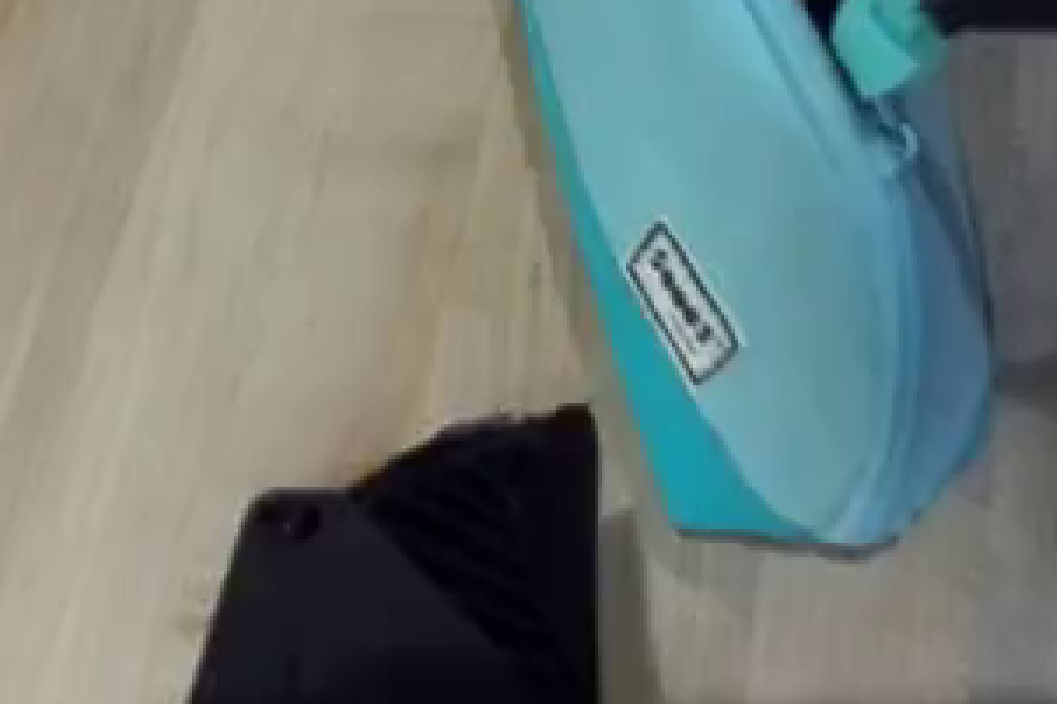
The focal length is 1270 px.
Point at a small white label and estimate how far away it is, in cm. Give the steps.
Pixel: (663, 274)
Opposite edges: (645, 243), (720, 369)
Apparent size = √((720 - 645)² + (369 - 243)²) = 147 px
Real size ≈ 3.2 cm
Distance = focal length · real size / apparent size = 1270 · 3.2 / 147 = 27.6 cm
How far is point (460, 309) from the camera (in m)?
0.325
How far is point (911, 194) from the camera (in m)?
0.223
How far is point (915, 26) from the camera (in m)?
0.188
